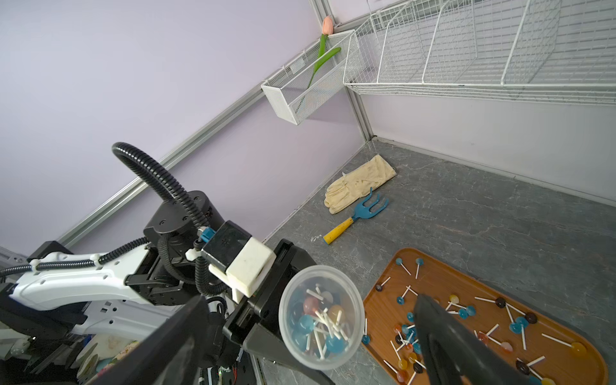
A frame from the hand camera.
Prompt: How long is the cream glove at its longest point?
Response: ~0.244 m

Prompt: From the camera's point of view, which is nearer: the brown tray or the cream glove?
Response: the brown tray

